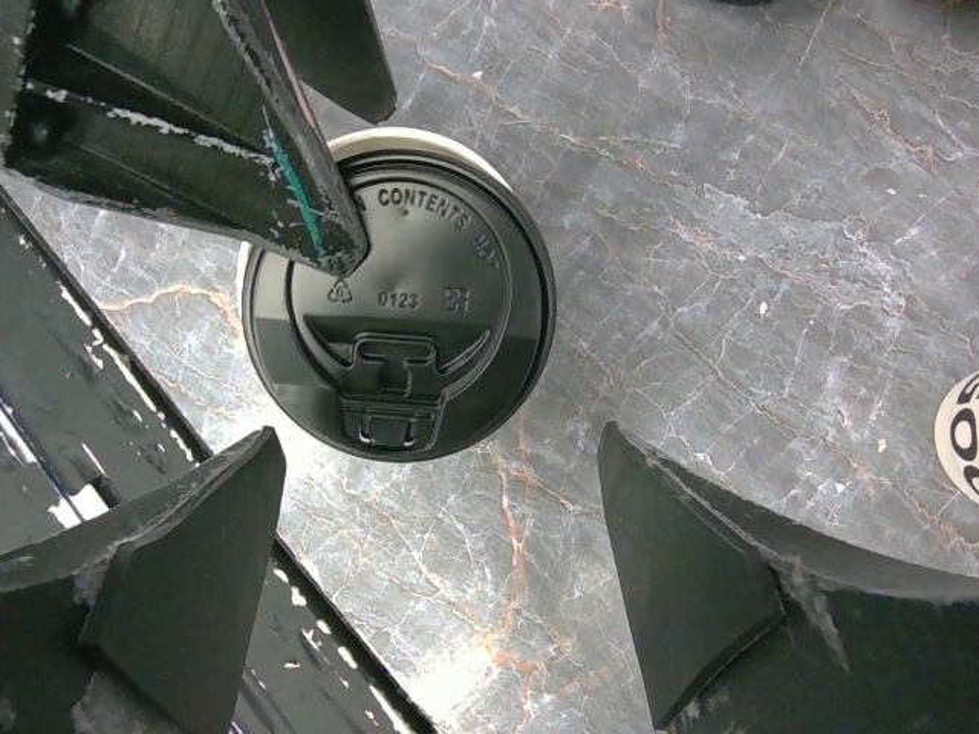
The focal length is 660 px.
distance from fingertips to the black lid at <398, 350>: 38 mm
